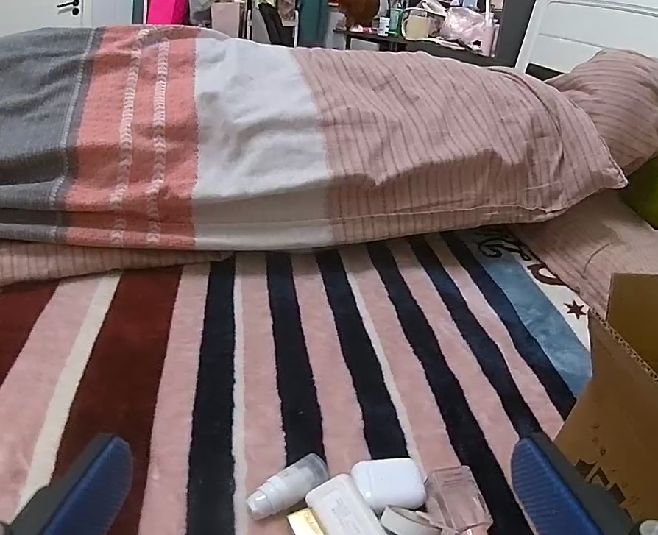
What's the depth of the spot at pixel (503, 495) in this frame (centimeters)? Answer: roughly 29.7 cm
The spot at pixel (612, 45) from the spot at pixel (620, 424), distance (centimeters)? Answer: roughly 117.4 cm
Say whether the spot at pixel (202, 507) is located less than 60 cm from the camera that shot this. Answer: yes
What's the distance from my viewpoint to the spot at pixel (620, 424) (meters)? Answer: roughly 0.228 m
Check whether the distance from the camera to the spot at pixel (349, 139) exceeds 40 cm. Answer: yes
